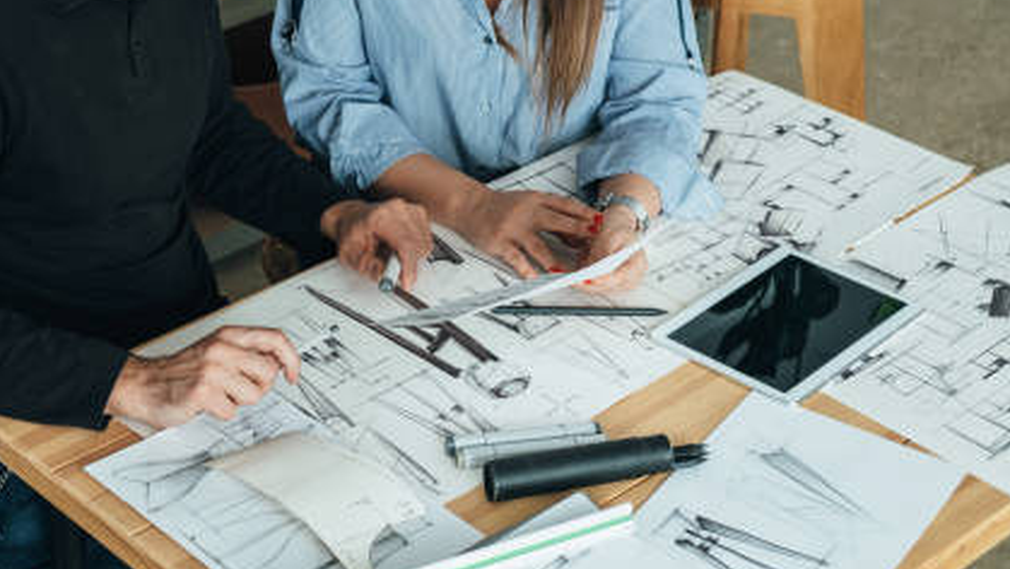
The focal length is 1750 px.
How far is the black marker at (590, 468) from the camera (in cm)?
145.3
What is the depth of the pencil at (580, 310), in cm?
171.6
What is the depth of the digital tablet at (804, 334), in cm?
169.6
